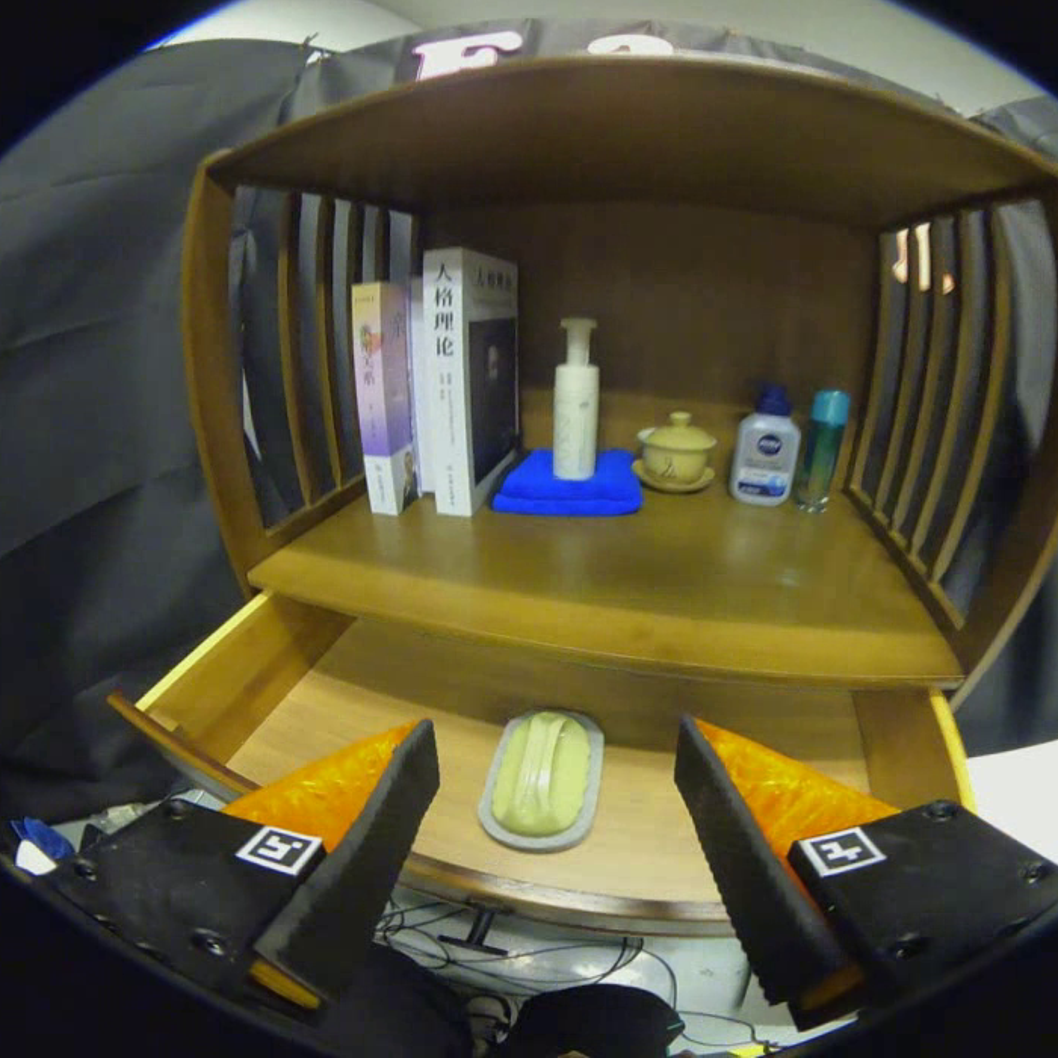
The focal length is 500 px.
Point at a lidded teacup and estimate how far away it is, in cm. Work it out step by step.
Location: (676, 451)
Endpoints: (640, 449), (713, 455)
Size in the image = sqrt((713 - 640)^2 + (455 - 449)^2) = 73 px
Physical size: about 7.4 cm
Distance = focal length * physical size / size in the image = 500 * 7.4 / 73 = 50.7 cm
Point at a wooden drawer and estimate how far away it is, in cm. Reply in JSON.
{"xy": [256, 673], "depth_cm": 31.4}
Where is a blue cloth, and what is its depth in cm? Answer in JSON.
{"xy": [567, 487], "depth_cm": 44.8}
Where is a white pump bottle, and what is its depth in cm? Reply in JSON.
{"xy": [576, 401], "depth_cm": 45.9}
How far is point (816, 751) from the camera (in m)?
0.30
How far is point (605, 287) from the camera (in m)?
0.49
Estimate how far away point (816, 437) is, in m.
0.44
